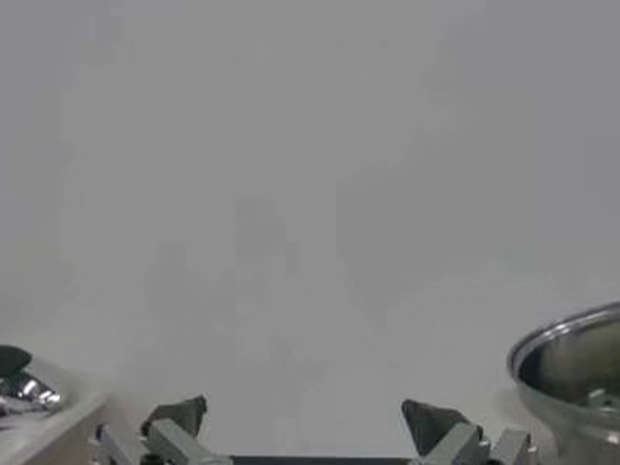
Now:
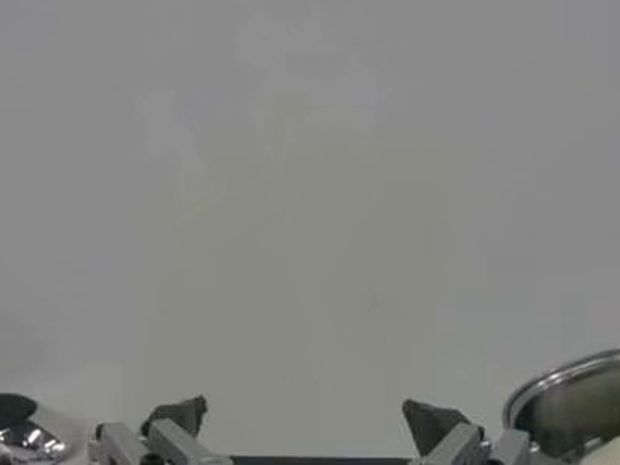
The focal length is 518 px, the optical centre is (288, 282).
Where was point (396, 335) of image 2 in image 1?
[396, 290]
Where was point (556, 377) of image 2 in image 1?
[562, 328]
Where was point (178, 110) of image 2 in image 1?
[174, 53]
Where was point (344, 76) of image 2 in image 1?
[349, 18]
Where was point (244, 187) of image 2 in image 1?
[243, 136]
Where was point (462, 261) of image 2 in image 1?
[466, 215]
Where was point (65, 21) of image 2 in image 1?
out of view
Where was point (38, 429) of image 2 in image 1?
[33, 380]
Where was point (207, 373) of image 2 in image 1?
[204, 326]
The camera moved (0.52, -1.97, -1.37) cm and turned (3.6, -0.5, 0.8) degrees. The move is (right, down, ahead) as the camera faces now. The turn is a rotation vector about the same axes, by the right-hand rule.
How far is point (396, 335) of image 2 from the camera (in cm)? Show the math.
Same point in image 1: (396, 290)
Lens distortion: small
Corrected for the turn = (396, 290) rotated by (-3.6, 0.5, -0.8) degrees = (401, 321)
Disparity in y = 321 - 335 = -14 px
Pixels from centre = 321 - 282 = 39 px
Depth = (focal length * move down - pixels from centre * move ahead) / disparity = (518 * (-1.97) - 39 * (-1.37)) / (-14) = (-1020.46 - (-53.43)) / (-14) = -967.03 / (-14) = 69.1 cm
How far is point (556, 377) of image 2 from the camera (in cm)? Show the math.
Same point in image 1: (562, 328)
Lens distortion: small
Corrected for the turn = (562, 328) rotated by (-3.6, 0.5, -0.8) degrees = (571, 357)
Disparity in y = 357 - 377 = -20 px
Pixels from centre = 357 - 282 = 75 px
Depth = (focal length * move down - pixels from centre * move ahead) / disparity = (518 * (-1.97) - 75 * (-1.37)) / (-20) = (-1020.46 - (-102.75)) / (-20) = -917.71 / (-20) = 45.9 cm
